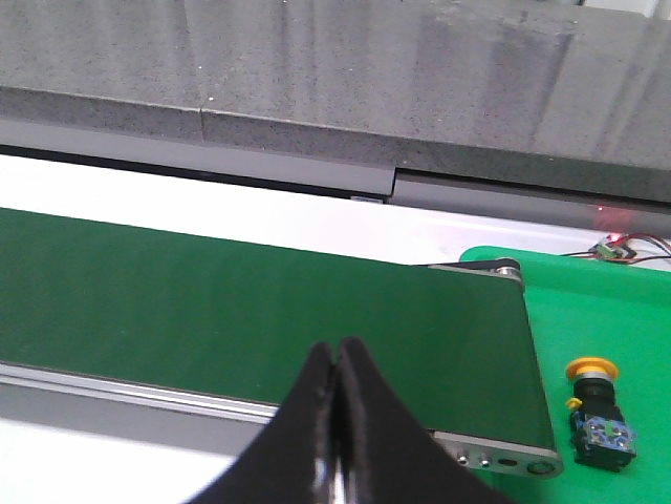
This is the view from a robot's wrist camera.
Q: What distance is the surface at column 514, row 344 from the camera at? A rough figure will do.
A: About 0.38 meters.
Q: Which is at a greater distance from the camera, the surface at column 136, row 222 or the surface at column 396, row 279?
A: The surface at column 136, row 222 sits farther back.
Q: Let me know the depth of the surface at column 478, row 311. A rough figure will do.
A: It's about 0.40 meters away.
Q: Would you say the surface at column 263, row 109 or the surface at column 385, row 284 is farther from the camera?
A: Farther: the surface at column 263, row 109
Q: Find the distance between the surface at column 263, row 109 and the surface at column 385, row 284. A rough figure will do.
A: I get 0.26 meters.
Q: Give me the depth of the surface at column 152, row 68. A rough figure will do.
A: Looks like 0.62 meters.
